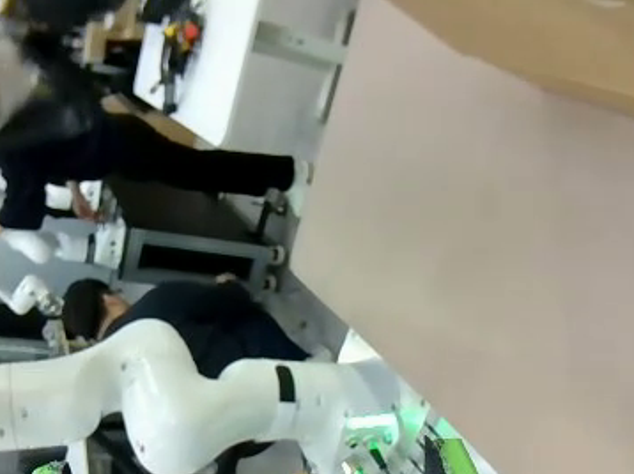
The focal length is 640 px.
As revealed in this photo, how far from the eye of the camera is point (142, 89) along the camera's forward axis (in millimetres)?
2354

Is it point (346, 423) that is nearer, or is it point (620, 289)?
point (620, 289)

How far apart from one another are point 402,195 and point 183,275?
220.3 centimetres

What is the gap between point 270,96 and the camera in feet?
11.283

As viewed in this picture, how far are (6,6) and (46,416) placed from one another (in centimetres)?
52.0

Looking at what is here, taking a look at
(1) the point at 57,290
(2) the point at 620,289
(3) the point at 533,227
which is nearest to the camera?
(2) the point at 620,289

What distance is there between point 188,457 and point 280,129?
267.8cm

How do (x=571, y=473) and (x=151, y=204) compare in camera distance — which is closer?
(x=571, y=473)

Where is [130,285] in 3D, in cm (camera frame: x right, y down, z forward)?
(-79.8, 20.2, 268.1)

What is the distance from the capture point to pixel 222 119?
61.08 inches

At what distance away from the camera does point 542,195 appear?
562mm

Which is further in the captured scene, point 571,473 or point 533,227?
point 533,227

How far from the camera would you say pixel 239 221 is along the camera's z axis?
3.162 m

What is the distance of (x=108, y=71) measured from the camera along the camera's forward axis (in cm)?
497.1

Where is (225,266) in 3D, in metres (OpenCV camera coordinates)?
(-0.412, 0.131, 2.906)

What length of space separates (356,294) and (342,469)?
0.282m

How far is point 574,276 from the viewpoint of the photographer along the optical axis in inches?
20.47

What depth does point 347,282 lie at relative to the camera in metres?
0.828

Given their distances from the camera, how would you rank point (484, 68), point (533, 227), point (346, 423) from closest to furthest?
point (533, 227) → point (484, 68) → point (346, 423)

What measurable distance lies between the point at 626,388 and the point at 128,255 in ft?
7.816

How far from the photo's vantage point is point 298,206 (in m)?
2.978

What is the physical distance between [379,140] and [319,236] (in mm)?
174

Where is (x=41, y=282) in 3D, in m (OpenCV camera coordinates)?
(-1.154, 0.174, 2.541)
